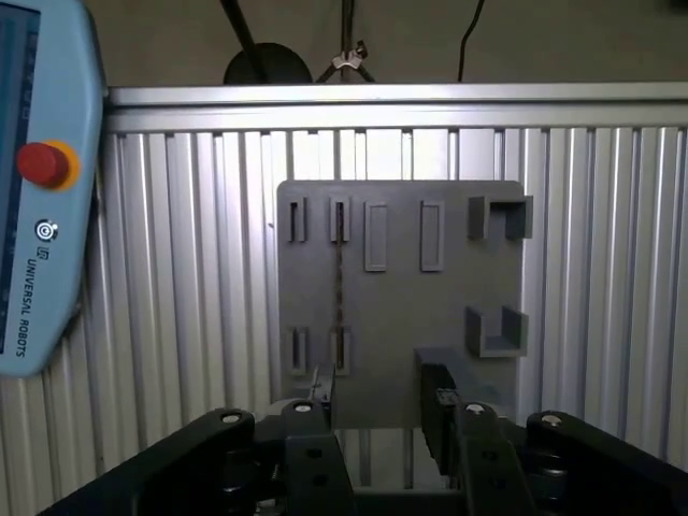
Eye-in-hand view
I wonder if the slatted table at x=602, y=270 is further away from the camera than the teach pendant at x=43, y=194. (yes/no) Yes
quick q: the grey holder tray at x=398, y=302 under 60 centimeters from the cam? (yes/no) Yes
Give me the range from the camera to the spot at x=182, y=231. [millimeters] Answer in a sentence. The z-distance from the camera to the spot at x=182, y=231 is 359 millimeters.
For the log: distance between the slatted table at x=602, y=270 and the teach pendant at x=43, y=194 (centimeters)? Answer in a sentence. A straight line from the slatted table at x=602, y=270 to the teach pendant at x=43, y=194 would be 46.0 centimeters long.
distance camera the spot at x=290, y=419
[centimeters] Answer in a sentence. From the lens, the spot at x=290, y=419 is about 10.7 centimeters away.
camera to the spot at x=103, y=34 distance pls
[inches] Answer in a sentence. The estimated depth of the spot at x=103, y=34 from the camera is 42.6 inches.
